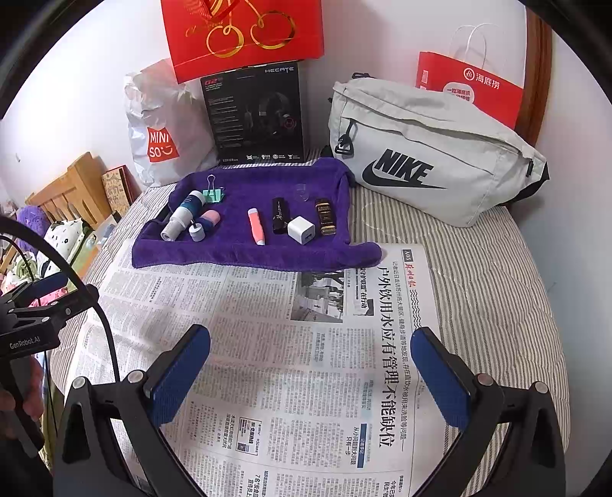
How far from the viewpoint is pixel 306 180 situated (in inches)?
16.53

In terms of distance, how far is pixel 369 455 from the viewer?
0.163 m

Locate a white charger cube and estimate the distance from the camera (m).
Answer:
(301,229), 0.316 m

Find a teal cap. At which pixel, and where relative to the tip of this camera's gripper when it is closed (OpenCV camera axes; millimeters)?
(182, 215), offset (-219, -114, 223)

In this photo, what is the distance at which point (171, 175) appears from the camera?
0.467 meters

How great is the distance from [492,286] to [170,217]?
551mm

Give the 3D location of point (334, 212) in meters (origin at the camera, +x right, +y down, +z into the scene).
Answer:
(0.036, -0.075, 0.366)

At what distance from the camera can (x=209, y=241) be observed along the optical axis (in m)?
0.349

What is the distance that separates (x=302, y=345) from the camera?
0.244 m

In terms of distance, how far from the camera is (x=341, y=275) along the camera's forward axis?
301 mm

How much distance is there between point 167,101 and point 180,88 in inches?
2.24

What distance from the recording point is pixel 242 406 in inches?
7.81

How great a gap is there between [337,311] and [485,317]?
20.2 cm

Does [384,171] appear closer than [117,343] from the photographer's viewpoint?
No

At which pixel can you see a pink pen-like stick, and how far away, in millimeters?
[256,226], 346 millimeters

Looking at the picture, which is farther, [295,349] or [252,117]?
[252,117]

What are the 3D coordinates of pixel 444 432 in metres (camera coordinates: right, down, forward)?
(0.138, 0.177, 0.165)

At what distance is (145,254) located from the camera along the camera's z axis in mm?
321

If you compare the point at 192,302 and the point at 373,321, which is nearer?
the point at 373,321

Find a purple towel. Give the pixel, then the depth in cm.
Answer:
(237,256), 30.3 cm

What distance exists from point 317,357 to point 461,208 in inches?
12.30

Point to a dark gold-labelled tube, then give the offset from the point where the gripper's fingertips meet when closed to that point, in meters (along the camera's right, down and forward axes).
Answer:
(326, 216), offset (0.022, -0.103, 0.224)
